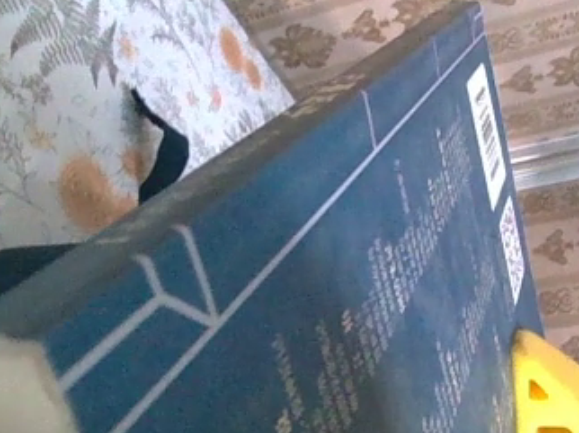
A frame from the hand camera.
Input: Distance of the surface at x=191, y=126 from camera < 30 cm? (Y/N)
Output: N
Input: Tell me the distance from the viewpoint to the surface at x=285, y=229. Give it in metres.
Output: The surface at x=285, y=229 sits about 0.070 m away.
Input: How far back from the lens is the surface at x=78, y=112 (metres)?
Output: Looks like 0.429 m.
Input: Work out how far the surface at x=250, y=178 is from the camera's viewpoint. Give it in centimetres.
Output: Depth: 6.5 cm.
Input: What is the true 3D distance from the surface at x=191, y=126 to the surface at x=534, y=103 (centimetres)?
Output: It comes to 45.5 cm.
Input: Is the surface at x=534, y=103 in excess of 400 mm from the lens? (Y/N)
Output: Y
